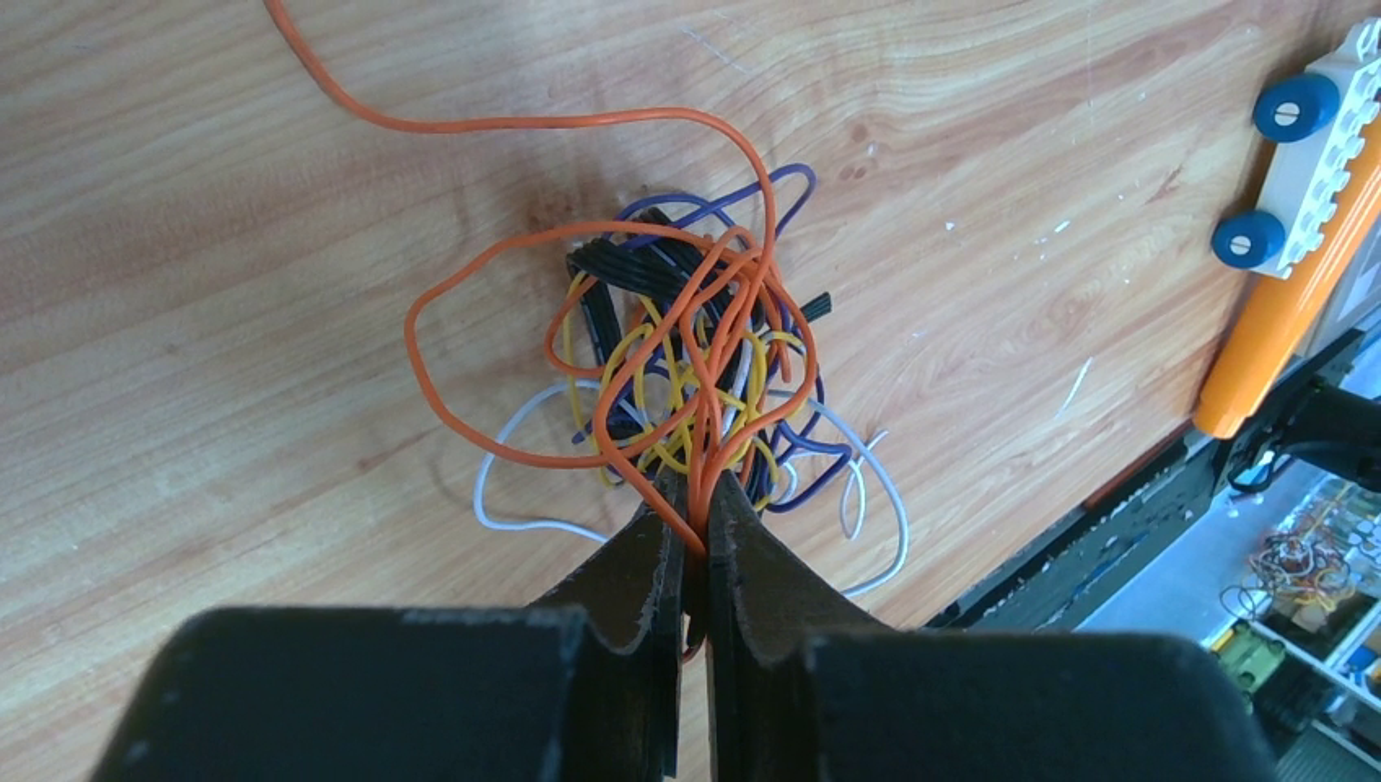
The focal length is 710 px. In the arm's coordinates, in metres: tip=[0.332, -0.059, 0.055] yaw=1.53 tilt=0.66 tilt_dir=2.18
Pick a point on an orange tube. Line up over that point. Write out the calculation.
Orange tube: pixel (1287, 300)
Where the gripper would land: (601, 387)
Error right in the image: about 0.410 m
Error up in the image: about -0.050 m (measured in the arm's xy plane; from this camera angle, the point appears above the landing spot)
Image right, in the arm's axes = (cos(yaw), sin(yaw)) = (cos(1.53), sin(1.53)) = (0.041, 0.999)
Image up, in the arm's axes = (-sin(yaw), cos(yaw)) = (-0.999, 0.041)
Move = error right * image right + error up * image up = 0.410 * (0.041, 0.999) + (-0.050) * (-0.999, 0.041) = (0.067, 0.408) m
New position = tip + move = (0.332, -0.059) + (0.067, 0.408) = (0.399, 0.349) m
Distance to move = sqrt(0.067^2 + 0.408^2) = 0.413 m
Lined up already (within 0.02 m)? 0.413 >= 0.02, so no
